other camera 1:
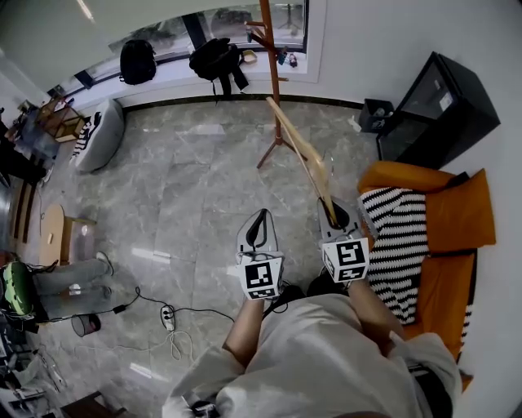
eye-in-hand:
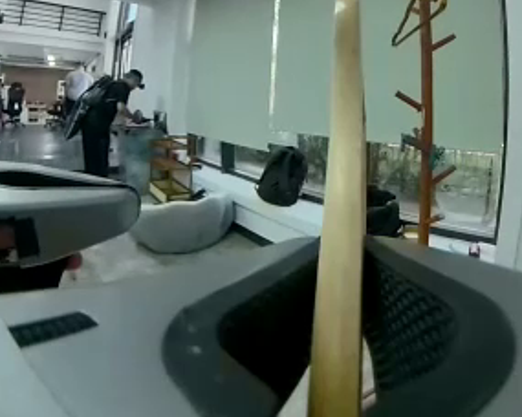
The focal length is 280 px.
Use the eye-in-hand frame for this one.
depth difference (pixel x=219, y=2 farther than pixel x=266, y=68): 0.42 m.
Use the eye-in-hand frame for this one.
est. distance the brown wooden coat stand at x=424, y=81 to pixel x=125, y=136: 3.55 m.
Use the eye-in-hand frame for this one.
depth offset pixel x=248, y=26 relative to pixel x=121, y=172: -1.46 m.
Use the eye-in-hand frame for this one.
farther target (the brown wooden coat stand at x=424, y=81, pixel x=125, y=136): Pixel x=125, y=136.
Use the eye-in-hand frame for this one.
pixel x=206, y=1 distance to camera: 2.79 m.
